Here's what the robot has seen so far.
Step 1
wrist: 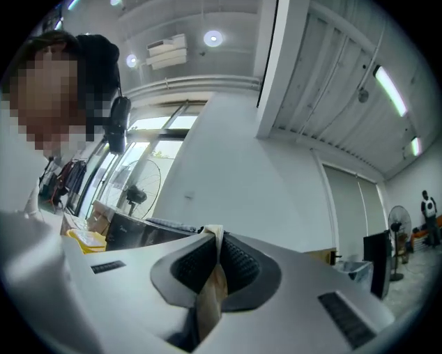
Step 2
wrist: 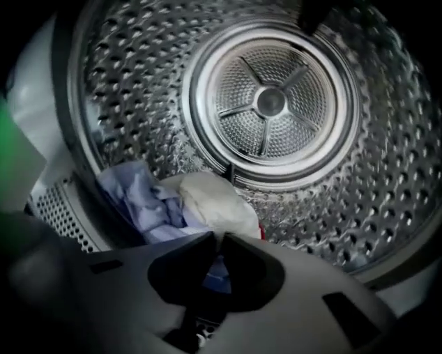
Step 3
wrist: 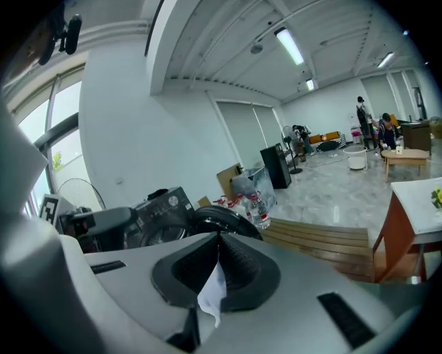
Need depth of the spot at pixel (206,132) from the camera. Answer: 1.8 metres
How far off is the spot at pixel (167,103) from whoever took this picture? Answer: 1.4 metres
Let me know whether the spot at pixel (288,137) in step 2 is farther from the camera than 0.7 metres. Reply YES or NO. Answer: NO
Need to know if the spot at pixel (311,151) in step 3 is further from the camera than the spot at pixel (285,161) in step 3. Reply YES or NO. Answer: YES
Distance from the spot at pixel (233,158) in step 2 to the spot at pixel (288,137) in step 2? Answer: 0.2 metres
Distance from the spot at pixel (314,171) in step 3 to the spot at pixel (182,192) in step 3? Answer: 3.4 metres
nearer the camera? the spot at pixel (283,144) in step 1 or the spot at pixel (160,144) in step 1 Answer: the spot at pixel (283,144) in step 1
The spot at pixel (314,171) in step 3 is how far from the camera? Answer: 2.4 metres
